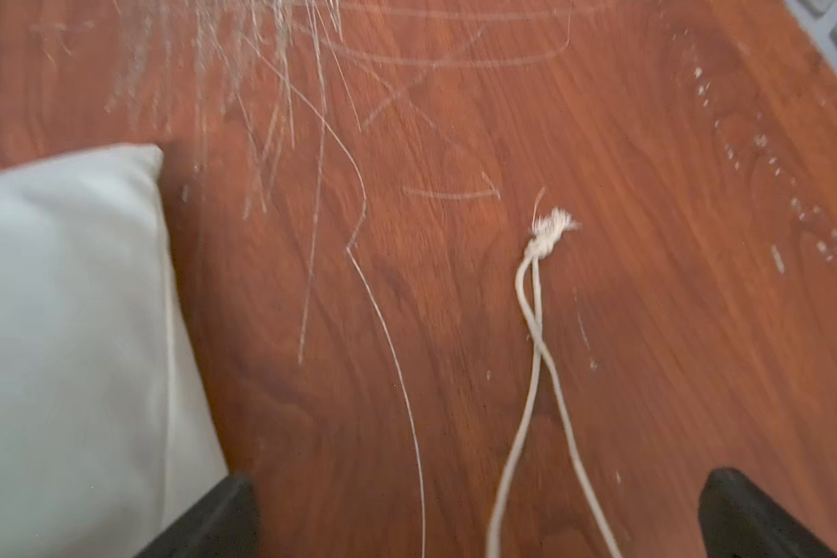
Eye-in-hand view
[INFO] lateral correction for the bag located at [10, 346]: Left.
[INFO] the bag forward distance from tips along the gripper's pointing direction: 2.8 cm.
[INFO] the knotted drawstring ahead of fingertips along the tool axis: 7.9 cm.
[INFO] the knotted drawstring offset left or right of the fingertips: Right by 1.7 cm.
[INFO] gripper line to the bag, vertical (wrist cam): Up by 1.3 cm.
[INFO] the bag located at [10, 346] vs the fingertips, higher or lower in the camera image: Higher.
